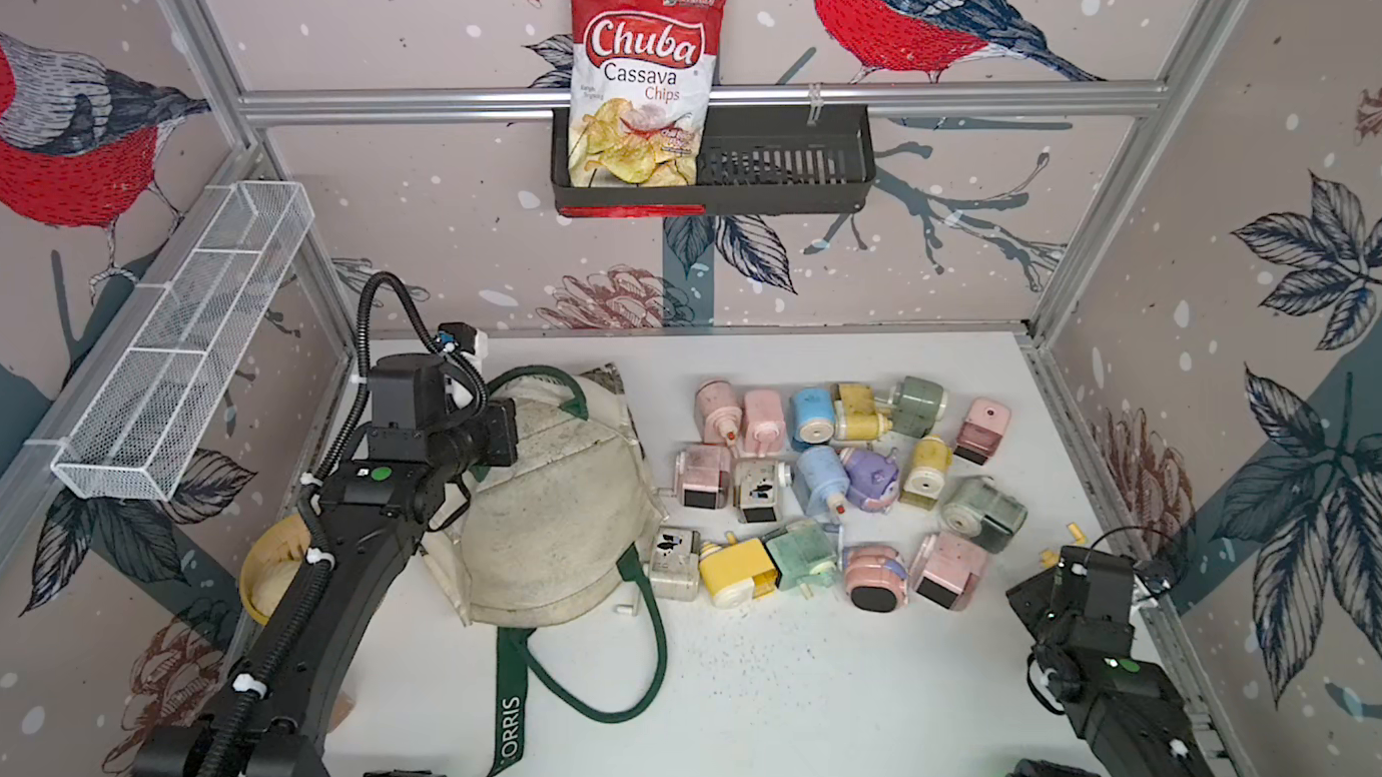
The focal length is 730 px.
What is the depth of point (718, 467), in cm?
99.5
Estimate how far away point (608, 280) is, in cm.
120.7
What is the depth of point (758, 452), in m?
1.055
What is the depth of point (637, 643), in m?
0.892
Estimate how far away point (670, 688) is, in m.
0.859
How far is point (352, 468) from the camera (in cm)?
58.9
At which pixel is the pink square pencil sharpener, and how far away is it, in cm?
(981, 428), 103.1 cm
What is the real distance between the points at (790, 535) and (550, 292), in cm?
57.8
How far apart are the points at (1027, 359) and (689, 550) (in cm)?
70.0
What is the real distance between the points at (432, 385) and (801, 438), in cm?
57.2
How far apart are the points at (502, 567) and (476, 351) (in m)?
0.350
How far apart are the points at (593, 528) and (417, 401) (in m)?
0.430
